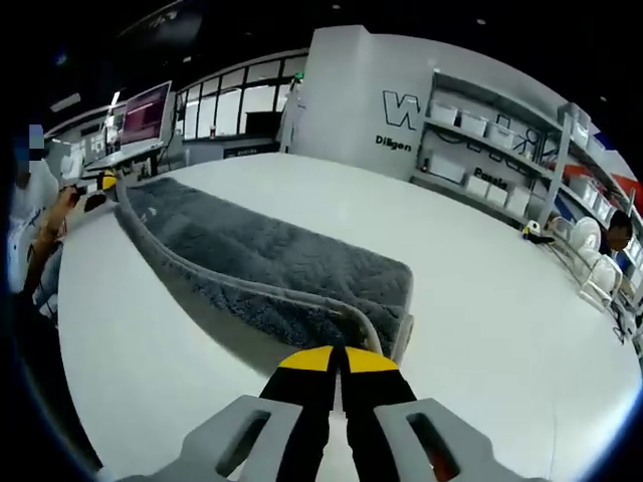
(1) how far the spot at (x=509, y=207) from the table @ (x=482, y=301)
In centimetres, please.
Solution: 224 centimetres
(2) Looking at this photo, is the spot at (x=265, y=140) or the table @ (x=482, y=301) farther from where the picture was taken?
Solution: The spot at (x=265, y=140)
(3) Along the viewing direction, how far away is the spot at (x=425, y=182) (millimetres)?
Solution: 2214 millimetres
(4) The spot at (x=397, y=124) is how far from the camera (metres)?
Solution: 2.20 metres
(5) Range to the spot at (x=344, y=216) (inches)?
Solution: 17 inches
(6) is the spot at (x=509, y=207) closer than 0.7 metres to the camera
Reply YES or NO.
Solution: NO
